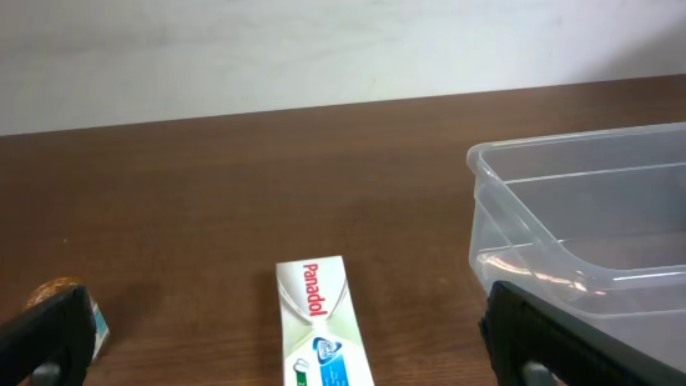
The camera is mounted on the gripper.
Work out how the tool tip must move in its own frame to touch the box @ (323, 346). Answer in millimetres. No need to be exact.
19 to the right, 131 down, 96 forward

